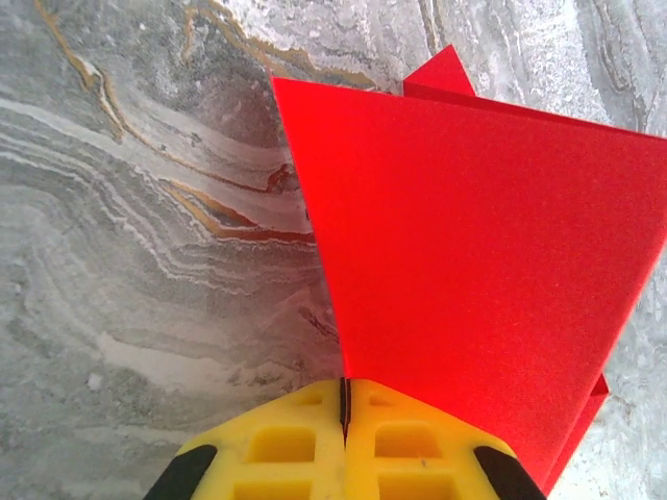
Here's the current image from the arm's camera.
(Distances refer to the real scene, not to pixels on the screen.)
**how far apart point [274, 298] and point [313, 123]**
My estimate is 4.0 centimetres.

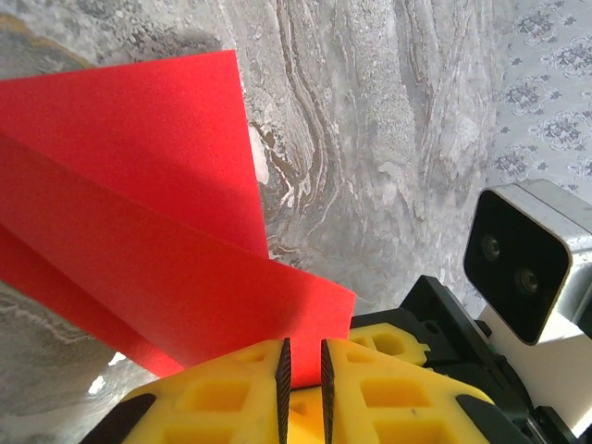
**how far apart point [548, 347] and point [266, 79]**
My estimate is 13.3 centimetres.

